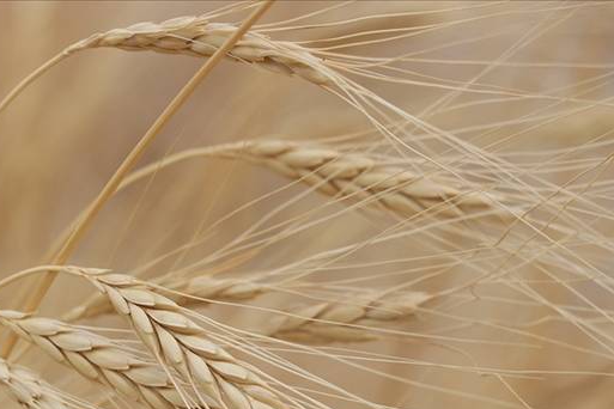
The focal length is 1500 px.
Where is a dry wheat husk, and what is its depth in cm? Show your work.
Pixel: (360, 177)
Edges: (202, 148), (509, 215)
Size in the image = √((509 - 202)² + (215 - 148)²) = 314 px
Real size ≈ 8.5 cm
Distance from the camera = focal length · real size / size in the image = 1500 · 8.5 / 314 = 40.6 cm
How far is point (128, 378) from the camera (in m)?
0.359
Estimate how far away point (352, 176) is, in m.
0.408
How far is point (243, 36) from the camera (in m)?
0.362
